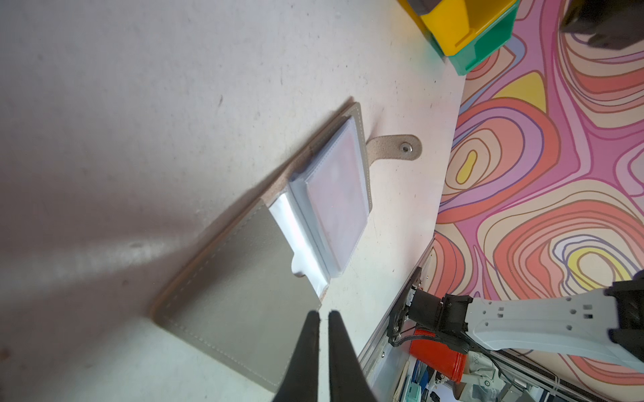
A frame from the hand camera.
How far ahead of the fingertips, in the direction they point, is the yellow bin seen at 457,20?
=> 180 mm
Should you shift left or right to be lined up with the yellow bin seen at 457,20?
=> right
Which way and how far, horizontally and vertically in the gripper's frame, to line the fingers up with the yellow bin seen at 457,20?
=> right: 121 mm, then up: 130 mm
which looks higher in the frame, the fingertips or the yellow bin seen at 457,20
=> the yellow bin seen at 457,20
